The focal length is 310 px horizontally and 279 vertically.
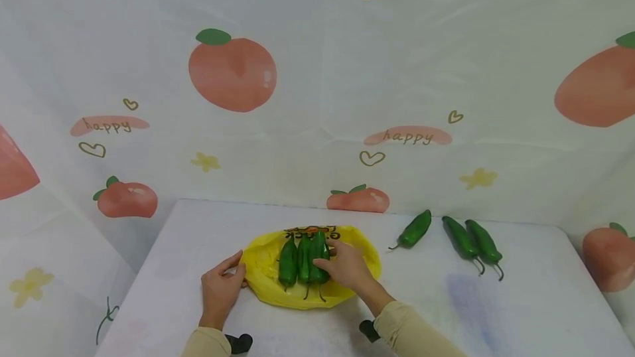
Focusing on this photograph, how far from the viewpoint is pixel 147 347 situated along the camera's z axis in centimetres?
57.2

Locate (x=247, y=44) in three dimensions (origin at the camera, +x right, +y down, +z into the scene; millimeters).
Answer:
(-113, -238, 485)

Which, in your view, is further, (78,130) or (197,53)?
(78,130)

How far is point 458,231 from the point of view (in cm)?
74.3

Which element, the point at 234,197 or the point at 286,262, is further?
the point at 234,197

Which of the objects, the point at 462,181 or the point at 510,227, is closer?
the point at 462,181

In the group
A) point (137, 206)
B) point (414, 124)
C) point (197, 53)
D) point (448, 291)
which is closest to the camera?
point (197, 53)

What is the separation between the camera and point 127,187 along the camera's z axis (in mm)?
737

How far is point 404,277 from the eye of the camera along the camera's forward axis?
27.55 inches

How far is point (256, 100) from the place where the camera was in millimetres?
566

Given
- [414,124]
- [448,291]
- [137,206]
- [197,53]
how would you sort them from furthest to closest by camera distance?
1. [137,206]
2. [448,291]
3. [414,124]
4. [197,53]

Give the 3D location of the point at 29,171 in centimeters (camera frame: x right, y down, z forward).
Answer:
(-43.1, -1.1, 42.8)

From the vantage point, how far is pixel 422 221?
2.554 ft

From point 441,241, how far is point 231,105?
0.590 m

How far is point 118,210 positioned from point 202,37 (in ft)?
1.794

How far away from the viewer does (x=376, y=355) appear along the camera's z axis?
0.585 m

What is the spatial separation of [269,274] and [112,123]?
47.9 centimetres

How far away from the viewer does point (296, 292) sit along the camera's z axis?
0.653 metres

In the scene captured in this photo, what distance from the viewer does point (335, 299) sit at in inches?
24.25

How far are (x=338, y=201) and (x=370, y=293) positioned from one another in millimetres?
315

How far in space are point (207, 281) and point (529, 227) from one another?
76.5 centimetres

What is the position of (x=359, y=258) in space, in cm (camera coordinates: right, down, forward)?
(7.7, 16.5, 58.9)

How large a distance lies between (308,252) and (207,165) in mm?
326
